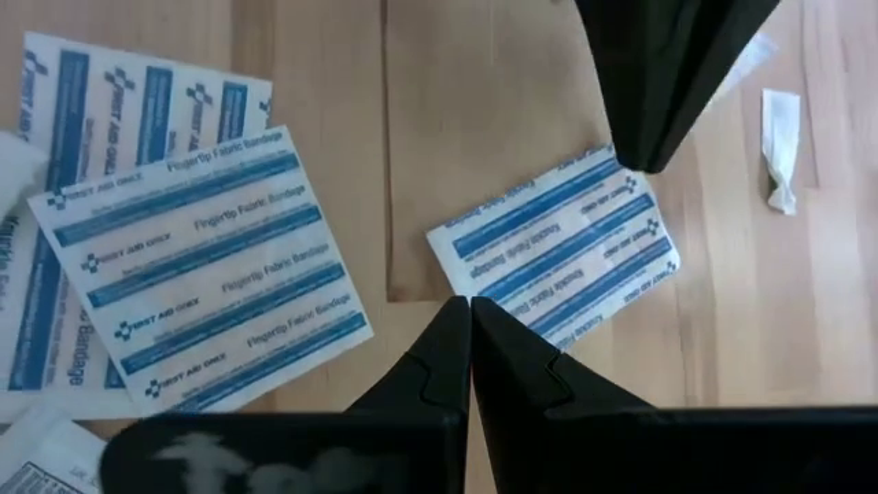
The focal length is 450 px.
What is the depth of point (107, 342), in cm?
10.4
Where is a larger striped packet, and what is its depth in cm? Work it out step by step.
Position in the image: (206, 268)
Edges: (157, 164), (257, 397)
Size in pixels = √((257 - 157)² + (397 - 164)²) = 254 px
Actual size ≈ 6.5 cm
Depth = focal length · actual size / size in pixels = 450 · 6.5 / 254 = 11.5 cm
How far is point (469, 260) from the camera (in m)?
0.14
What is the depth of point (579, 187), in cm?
16.4
